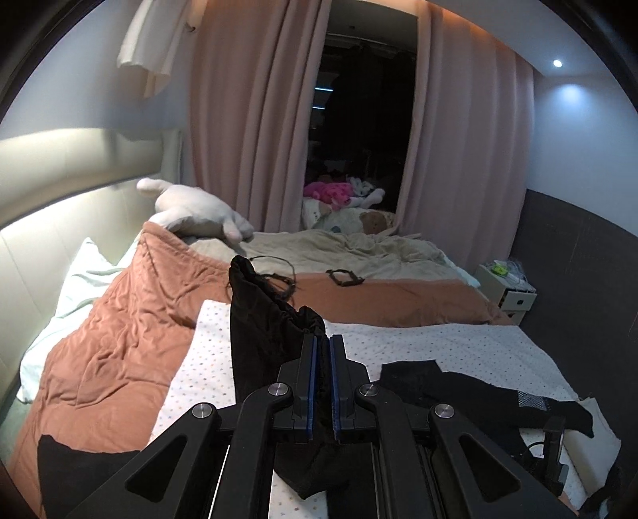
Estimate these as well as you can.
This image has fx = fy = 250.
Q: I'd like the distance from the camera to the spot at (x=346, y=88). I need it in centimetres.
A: Roughly 142.1 centimetres.
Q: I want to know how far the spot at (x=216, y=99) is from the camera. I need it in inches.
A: Roughly 43.3 inches.
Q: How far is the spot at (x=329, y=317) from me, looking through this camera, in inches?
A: Roughly 30.6 inches.
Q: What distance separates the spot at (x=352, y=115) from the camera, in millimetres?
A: Roughly 1500 millimetres.
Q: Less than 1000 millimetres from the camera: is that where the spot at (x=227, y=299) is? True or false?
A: True.
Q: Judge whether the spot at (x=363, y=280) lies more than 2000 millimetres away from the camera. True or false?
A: False.
